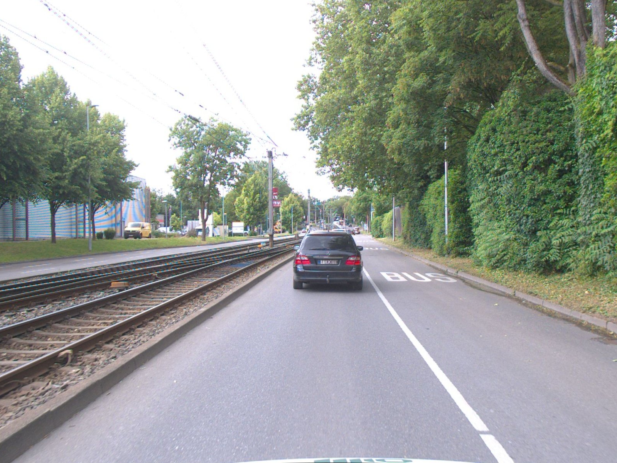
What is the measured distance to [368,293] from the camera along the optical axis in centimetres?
1515

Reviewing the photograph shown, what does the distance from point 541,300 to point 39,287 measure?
12.0 meters

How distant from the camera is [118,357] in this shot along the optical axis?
696 centimetres

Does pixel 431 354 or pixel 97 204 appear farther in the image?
pixel 97 204

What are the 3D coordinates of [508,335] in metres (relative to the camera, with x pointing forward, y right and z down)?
(8.93, 2.90, 1.44)

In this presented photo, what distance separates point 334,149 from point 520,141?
67.0 ft

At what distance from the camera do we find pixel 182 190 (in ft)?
242

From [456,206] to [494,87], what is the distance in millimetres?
6519

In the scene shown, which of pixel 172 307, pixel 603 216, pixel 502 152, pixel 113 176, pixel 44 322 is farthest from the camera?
pixel 113 176

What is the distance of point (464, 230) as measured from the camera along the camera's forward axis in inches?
1114

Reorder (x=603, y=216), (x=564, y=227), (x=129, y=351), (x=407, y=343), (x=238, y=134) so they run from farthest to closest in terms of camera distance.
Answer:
1. (x=238, y=134)
2. (x=564, y=227)
3. (x=603, y=216)
4. (x=407, y=343)
5. (x=129, y=351)

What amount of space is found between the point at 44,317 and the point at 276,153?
135 ft

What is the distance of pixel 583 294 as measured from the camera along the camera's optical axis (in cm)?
1199

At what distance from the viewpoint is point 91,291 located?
15.0 m

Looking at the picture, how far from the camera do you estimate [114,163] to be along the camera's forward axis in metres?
57.7

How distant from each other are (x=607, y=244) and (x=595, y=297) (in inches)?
118

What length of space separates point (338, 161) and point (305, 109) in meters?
5.46

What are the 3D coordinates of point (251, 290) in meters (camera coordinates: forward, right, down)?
(15.52, -1.40, 1.39)

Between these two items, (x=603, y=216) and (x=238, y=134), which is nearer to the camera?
(x=603, y=216)

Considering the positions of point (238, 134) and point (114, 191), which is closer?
point (114, 191)

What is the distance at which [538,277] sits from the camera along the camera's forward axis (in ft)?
52.7

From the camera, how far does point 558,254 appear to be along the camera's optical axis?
53.5 feet

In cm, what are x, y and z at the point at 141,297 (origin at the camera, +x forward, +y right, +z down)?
(1438, -382, 143)
